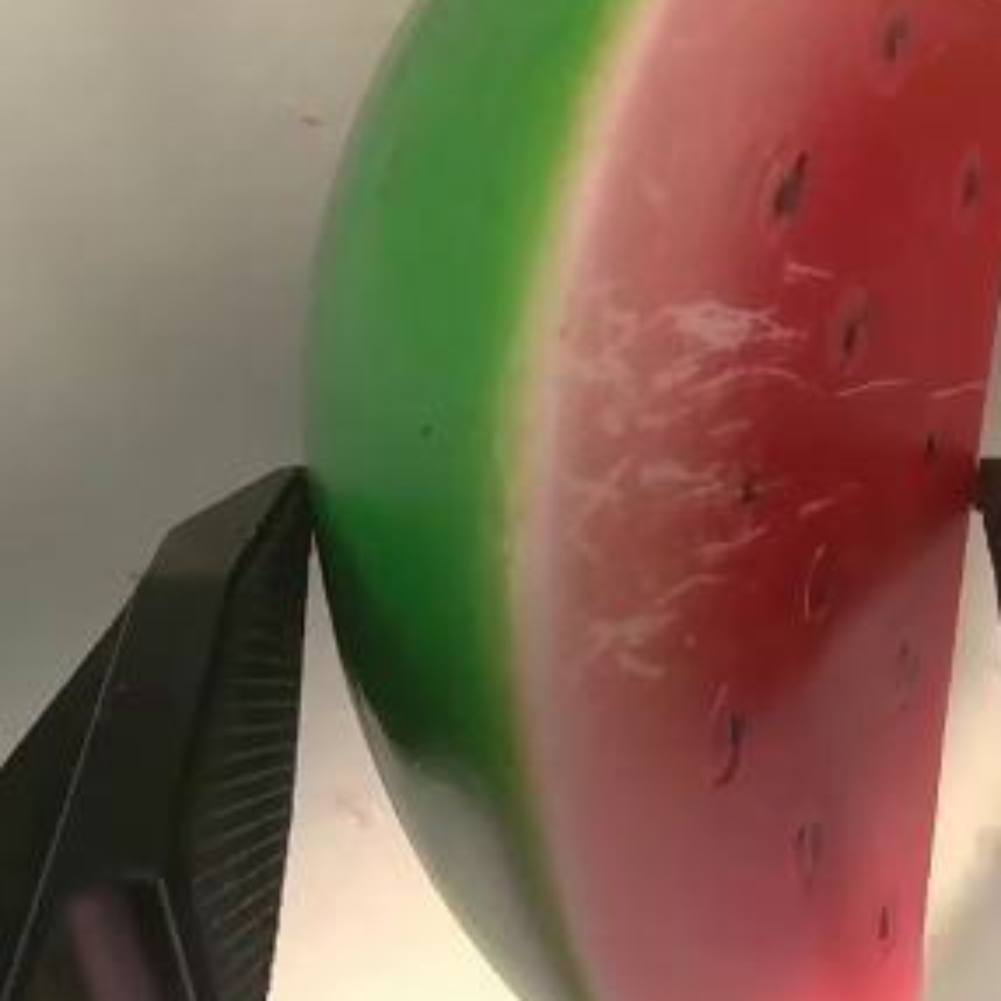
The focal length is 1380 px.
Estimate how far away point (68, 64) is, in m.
0.165
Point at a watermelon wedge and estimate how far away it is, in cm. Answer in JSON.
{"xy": [666, 239], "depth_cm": 9.7}
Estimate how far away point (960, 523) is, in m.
0.137
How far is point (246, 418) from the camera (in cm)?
17.5
